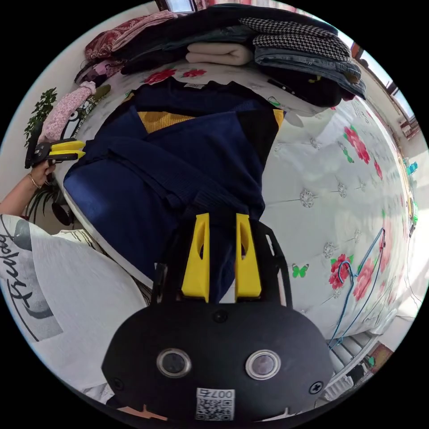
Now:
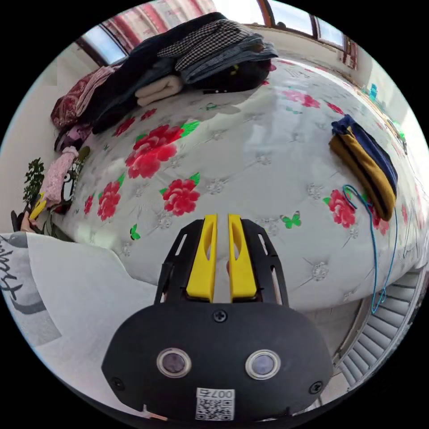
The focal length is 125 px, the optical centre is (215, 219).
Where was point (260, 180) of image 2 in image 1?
[293, 221]
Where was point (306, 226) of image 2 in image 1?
[307, 279]
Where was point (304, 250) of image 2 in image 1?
[296, 298]
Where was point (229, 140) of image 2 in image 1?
[281, 156]
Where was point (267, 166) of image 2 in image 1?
[305, 208]
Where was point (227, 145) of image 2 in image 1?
[277, 161]
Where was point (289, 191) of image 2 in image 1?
[311, 243]
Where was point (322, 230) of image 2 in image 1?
[317, 286]
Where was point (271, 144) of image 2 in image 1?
[318, 184]
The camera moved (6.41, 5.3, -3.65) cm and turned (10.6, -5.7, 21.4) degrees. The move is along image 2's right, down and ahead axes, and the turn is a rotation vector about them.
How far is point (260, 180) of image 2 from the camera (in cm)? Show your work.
Match in image 1: (293, 221)
Lens distortion: too large to triangulate
Depth by eye ≈ 20.6 cm
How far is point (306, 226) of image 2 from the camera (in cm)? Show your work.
Match in image 1: (307, 279)
Lens distortion: too large to triangulate
Depth by eye ≈ 17.4 cm
